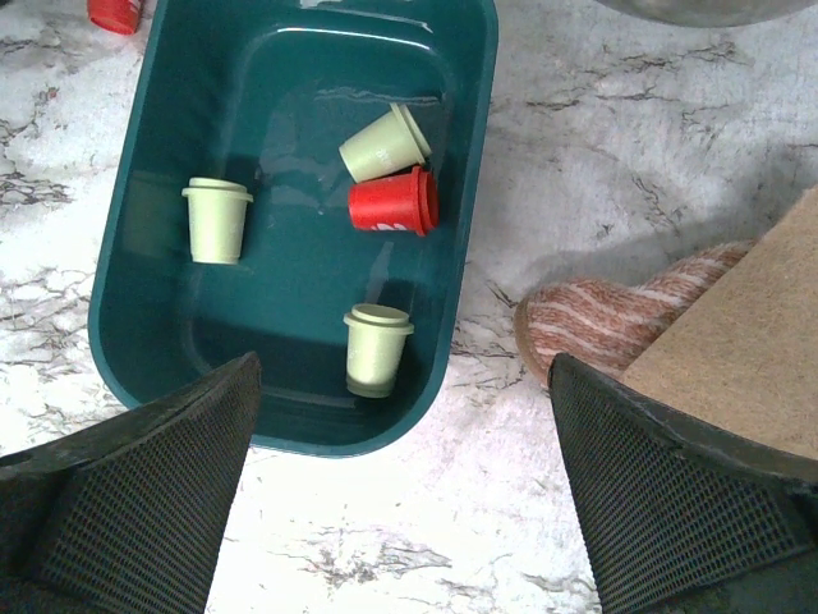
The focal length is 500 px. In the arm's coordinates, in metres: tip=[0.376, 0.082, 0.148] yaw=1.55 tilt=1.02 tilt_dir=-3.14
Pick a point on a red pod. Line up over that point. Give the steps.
Red pod: pixel (401, 201)
Where the gripper would land: (412, 376)
Error right in the picture: about -0.005 m
Error up in the picture: about 0.089 m
Picture right, in the arm's axes = (cos(yaw), sin(yaw)) = (cos(1.55), sin(1.55)) = (0.021, 1.000)
Picture up, in the arm's axes = (-sin(yaw), cos(yaw)) = (-1.000, 0.021)
Move = error right * picture right + error up * picture up = -0.005 * (0.021, 1.000) + 0.089 * (-1.000, 0.021) = (-0.089, -0.003) m
Target = tip + move = (0.376, 0.082) + (-0.089, -0.003) = (0.287, 0.079) m
Distance to move = sqrt((-0.089)^2 + (-0.003)^2) = 0.089 m
Lined up to begin with (within 0.02 m)? 0.089 >= 0.02, so no
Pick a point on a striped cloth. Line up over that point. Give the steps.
Striped cloth: pixel (597, 320)
Where the gripper would land: (412, 376)
Error right in the picture: about 0.094 m
Error up in the picture: about 0.028 m
Picture right, in the arm's axes = (cos(yaw), sin(yaw)) = (cos(1.55), sin(1.55)) = (0.021, 1.000)
Picture up, in the arm's axes = (-sin(yaw), cos(yaw)) = (-1.000, 0.021)
Move = error right * picture right + error up * picture up = 0.094 * (0.021, 1.000) + 0.028 * (-1.000, 0.021) = (-0.026, 0.095) m
Target = tip + move = (0.376, 0.082) + (-0.026, 0.095) = (0.350, 0.177) m
Distance to move = sqrt((-0.026)^2 + 0.095^2) = 0.098 m
Lined up to begin with (within 0.02 m)? 0.098 >= 0.02, so no
